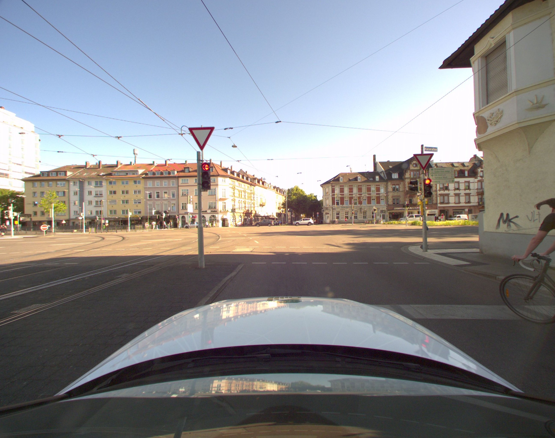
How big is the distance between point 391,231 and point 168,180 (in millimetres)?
58441

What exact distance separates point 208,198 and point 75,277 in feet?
181

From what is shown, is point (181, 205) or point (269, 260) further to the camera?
point (181, 205)

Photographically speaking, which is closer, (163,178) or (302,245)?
(302,245)

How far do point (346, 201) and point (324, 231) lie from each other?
4165 centimetres

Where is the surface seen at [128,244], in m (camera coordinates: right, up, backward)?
(-9.73, -1.69, -13.24)

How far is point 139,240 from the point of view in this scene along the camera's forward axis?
16189 mm

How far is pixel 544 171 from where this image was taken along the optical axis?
578cm

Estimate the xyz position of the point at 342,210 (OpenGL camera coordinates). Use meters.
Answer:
(16.89, 2.04, -57.43)

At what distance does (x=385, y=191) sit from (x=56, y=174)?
93.3 metres

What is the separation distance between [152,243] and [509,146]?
56.8 feet

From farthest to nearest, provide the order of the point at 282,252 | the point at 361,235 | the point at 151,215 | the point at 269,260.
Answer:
the point at 151,215 → the point at 361,235 → the point at 282,252 → the point at 269,260

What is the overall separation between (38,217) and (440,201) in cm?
11255

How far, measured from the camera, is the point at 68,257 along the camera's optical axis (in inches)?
340

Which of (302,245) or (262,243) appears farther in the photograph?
(262,243)

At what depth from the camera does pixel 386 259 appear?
7600 millimetres

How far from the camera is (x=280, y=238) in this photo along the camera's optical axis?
1506 cm

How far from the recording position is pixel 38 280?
5088mm

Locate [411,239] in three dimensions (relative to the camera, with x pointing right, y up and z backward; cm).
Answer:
(871, -142, -1392)

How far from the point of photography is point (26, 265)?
7.17 m

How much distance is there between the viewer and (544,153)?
227 inches

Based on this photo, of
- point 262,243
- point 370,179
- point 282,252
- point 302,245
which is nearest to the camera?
point 282,252

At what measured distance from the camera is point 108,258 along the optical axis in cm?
829
